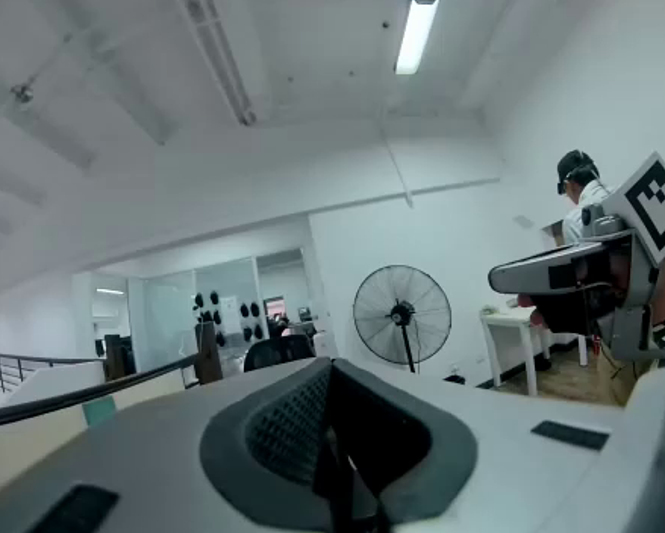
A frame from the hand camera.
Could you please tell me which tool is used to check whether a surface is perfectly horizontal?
A spirit level
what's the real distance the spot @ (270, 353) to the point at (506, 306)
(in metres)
It's about 2.28 meters.
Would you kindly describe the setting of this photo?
It is an indoor, office-like space with white walls and glass partitions.
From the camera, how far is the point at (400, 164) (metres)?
It's 2.24 meters away.
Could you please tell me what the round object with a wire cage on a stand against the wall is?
A pedestal fan
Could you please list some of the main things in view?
Gripper, fan, person in a cap, ceiling light, railing, glass partition, white table
